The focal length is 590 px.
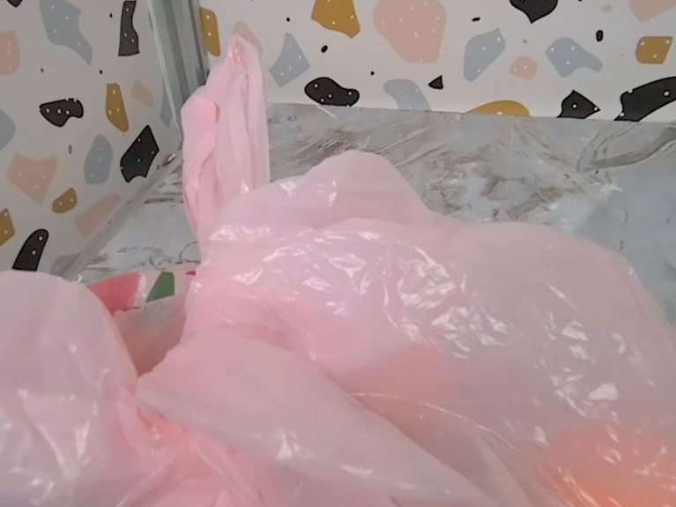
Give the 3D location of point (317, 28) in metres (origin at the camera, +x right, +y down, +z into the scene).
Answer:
(-0.021, -0.175, 0.494)

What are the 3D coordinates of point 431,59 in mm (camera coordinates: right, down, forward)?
(71, -146, 488)

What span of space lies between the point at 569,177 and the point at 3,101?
0.362 metres

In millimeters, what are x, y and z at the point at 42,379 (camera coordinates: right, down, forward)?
(-63, 25, 119)

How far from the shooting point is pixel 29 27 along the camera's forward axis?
37.0 centimetres

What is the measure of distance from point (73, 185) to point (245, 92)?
0.887ft

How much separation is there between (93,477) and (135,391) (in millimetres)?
17

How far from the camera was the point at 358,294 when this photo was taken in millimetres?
147

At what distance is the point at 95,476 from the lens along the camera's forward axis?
0.371ft

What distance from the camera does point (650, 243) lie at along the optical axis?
335 millimetres

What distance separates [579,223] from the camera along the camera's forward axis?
0.352 meters

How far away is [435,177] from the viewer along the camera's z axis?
15.69 inches

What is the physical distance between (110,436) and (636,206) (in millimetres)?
334

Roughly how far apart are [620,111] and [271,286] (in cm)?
41.5

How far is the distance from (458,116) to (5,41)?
1.057 ft

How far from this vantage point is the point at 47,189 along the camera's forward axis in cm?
39.7

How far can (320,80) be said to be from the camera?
1.705ft

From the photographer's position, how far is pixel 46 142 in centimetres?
39.4
